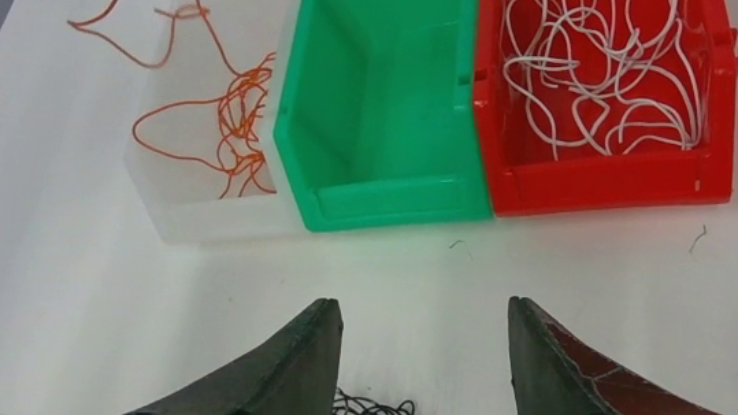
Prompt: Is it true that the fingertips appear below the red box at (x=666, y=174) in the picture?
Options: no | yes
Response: yes

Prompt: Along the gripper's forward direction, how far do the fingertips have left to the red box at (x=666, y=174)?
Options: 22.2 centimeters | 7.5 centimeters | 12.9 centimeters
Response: 12.9 centimeters

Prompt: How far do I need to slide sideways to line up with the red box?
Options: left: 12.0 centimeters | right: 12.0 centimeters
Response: right: 12.0 centimeters

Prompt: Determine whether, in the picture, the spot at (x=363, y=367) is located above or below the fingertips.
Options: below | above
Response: below

